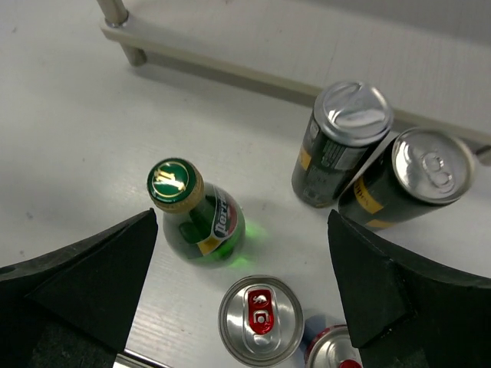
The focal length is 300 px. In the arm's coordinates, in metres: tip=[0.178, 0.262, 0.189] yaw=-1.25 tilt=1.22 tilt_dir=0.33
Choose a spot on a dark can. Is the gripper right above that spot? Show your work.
Dark can: at (351, 116)
Spot straight below the gripper: (254, 257)
Error right in the image ≈ 0.072 m
Error up in the image ≈ 0.079 m
Image right, in the arm's axes = (cos(yaw), sin(yaw)) = (cos(-1.25), sin(-1.25)) = (0.315, -0.949)
Image up, in the arm's axes = (-sin(yaw), cos(yaw)) = (0.949, 0.315)
Move = error right · image right + error up · image up = 0.072 · (0.315, -0.949) + 0.079 · (0.949, 0.315) = (0.098, -0.043) m
Goal = tip + move = (0.178, 0.262) + (0.098, -0.043) = (0.276, 0.219) m
Length of the move = √(0.098² + (-0.043)²) = 0.107 m
Lined up (within 0.02 m)? 0.107 ≥ 0.02, so no
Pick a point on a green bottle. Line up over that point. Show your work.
Green bottle: at (203, 218)
Spot straight below the gripper: (254, 257)
Error right in the image ≈ -0.027 m
Error up in the image ≈ 0.009 m
Image right, in the arm's axes = (cos(yaw), sin(yaw)) = (cos(-1.25), sin(-1.25)) = (0.315, -0.949)
Image up, in the arm's axes = (-sin(yaw), cos(yaw)) = (0.949, 0.315)
Move = error right · image right + error up · image up = -0.027 · (0.315, -0.949) + 0.009 · (0.949, 0.315) = (0.000, 0.028) m
Goal = tip + move = (0.178, 0.262) + (0.000, 0.028) = (0.178, 0.290) m
Length of the move = √(0.000² + 0.028²) = 0.028 m
Lined up already (within 0.02 m)? 0.028 ≥ 0.02, so no
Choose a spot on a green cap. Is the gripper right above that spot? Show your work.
Green cap: at (174, 182)
Spot straight below the gripper: (254, 257)
Error right in the image ≈ -0.034 m
Error up in the image ≈ 0.018 m
Image right, in the arm's axes = (cos(yaw), sin(yaw)) = (cos(-1.25), sin(-1.25)) = (0.315, -0.949)
Image up, in the arm's axes = (-sin(yaw), cos(yaw)) = (0.949, 0.315)
Move = error right · image right + error up · image up = -0.034 · (0.315, -0.949) + 0.018 · (0.949, 0.315) = (0.006, 0.038) m
Goal = tip + move = (0.178, 0.262) + (0.006, 0.038) = (0.184, 0.300) m
Length of the move = √(0.006² + 0.038²) = 0.038 m
Lined up (within 0.02 m)? 0.038 ≥ 0.02, so no
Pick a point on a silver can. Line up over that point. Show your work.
Silver can: at (259, 314)
Spot straight below the gripper: (254, 257)
Error right in the image ≈ 0.008 m
Error up in the image ≈ -0.047 m
Image right, in the arm's axes = (cos(yaw), sin(yaw)) = (cos(-1.25), sin(-1.25)) = (0.315, -0.949)
Image up, in the arm's axes = (-sin(yaw), cos(yaw)) = (0.949, 0.315)
Move = error right · image right + error up · image up = 0.008 · (0.315, -0.949) + (-0.047) · (0.949, 0.315) = (-0.042, -0.022) m
Goal = tip + move = (0.178, 0.262) + (-0.042, -0.022) = (0.136, 0.240) m
Length of the move = √((-0.042)² + (-0.022)²) = 0.047 m
Lined up already (within 0.02 m)? 0.047 ≥ 0.02, so no
